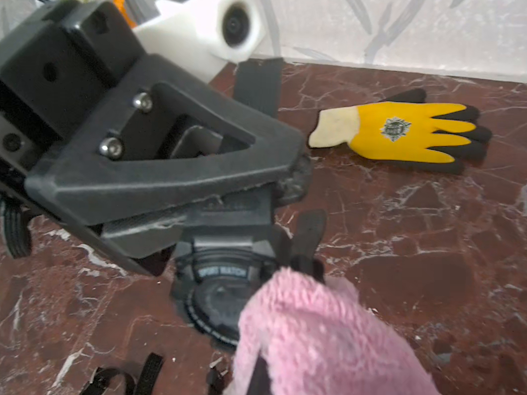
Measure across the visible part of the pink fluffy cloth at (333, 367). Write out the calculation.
True size ≈ 5.4 cm
Opposite edges: (238, 344), (439, 394)
Apparent size = √((439 − 238)² + (394 − 344)²) = 207 px
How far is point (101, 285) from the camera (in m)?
0.467
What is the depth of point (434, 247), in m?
0.390
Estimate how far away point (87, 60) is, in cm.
12.5
